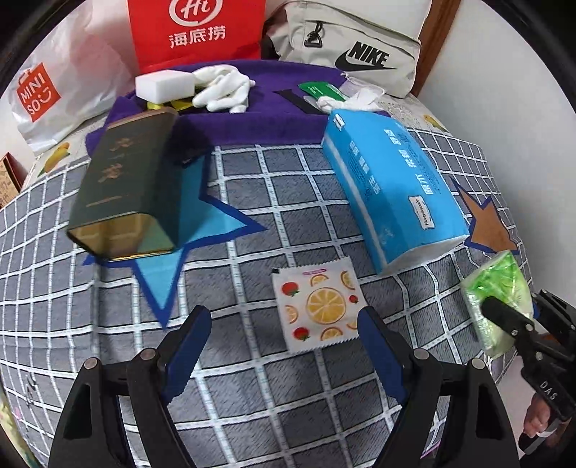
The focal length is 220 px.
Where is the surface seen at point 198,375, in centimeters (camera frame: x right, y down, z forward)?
(-5.8, 8.5, 12.5)

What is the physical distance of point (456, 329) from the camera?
0.513ft

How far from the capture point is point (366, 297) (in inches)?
6.33

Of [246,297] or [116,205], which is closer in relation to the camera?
[116,205]

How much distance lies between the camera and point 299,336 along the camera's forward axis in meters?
0.142

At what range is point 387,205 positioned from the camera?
14.1 centimetres

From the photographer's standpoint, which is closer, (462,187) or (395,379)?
(395,379)

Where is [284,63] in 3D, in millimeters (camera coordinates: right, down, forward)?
(1, -321, 281)

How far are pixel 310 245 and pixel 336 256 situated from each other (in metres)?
0.023

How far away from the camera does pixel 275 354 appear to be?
138 millimetres

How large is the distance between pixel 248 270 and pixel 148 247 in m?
0.080

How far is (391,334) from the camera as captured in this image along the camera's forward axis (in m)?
0.084

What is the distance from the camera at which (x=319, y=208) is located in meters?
0.193

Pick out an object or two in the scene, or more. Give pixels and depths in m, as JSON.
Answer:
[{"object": "fruit-print sachet", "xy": [317, 308], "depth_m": 0.149}, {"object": "dark green tin", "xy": [126, 184], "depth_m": 0.111}]

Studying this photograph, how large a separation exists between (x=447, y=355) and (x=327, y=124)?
0.258 meters

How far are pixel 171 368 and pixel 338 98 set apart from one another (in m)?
0.345

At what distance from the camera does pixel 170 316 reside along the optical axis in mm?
139
